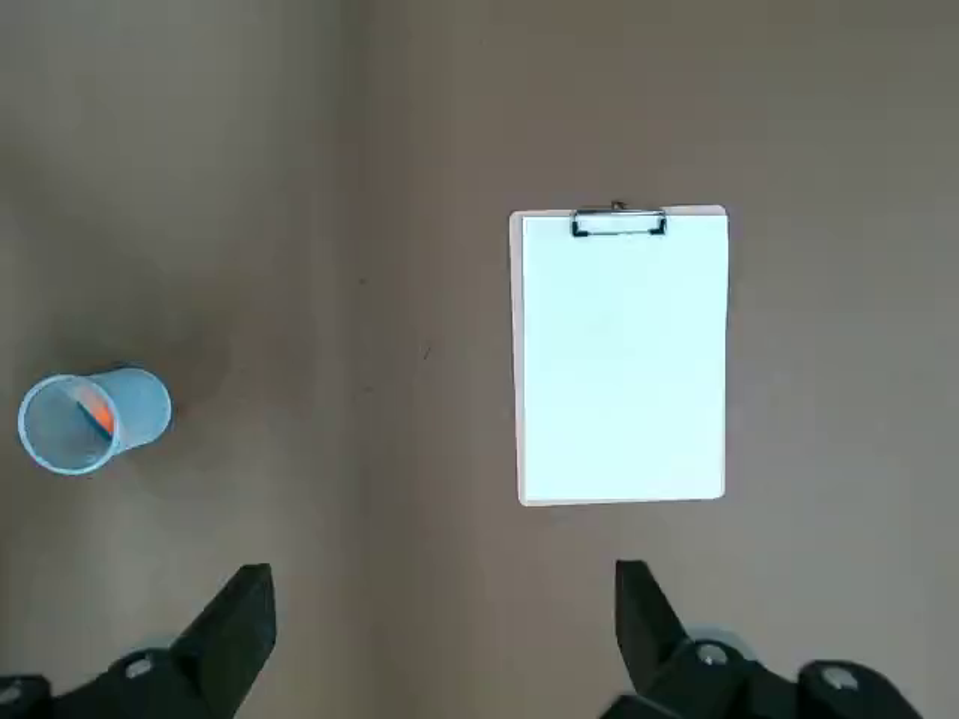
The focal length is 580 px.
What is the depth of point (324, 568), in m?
0.626
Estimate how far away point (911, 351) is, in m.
0.606
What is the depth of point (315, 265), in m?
0.595
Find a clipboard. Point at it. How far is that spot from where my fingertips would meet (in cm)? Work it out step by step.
Where the fingertips would meet: pixel (449, 565), depth ~ 15.6 cm
Clipboard: pixel (621, 288), depth ~ 59.8 cm
Forward = object depth - fingertip depth = 59.8 - 15.6 = 44.2 cm
Right of the fingertips ~ 15.2 cm
Down from the fingertips ~ -13.1 cm
Total distance = sqrt(forward**2 + right**2 + down**2) = sqrt(44.2**2 + 15.2**2 + (-13.1)**2) = 48.5 cm
